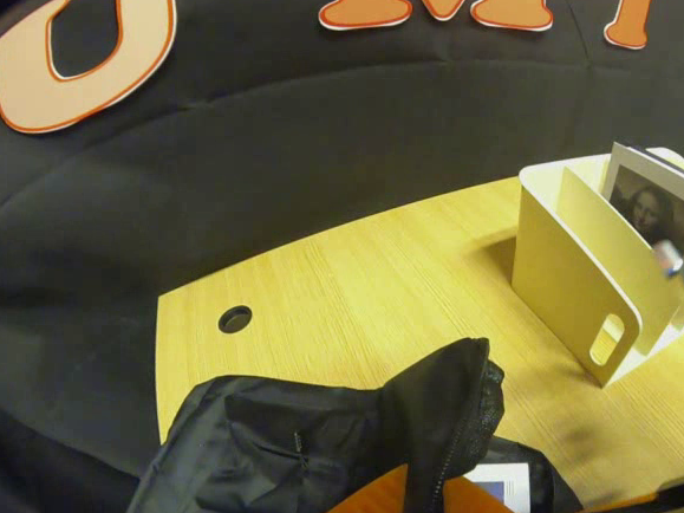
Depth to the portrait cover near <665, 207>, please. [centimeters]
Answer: 31.5 centimeters
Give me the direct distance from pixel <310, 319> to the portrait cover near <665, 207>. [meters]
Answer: 0.499 meters
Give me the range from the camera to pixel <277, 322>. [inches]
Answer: 21.6 inches
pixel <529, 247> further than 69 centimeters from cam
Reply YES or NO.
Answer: NO
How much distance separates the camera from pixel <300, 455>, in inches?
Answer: 12.2 inches
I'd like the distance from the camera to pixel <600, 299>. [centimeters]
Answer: 31.8 centimeters
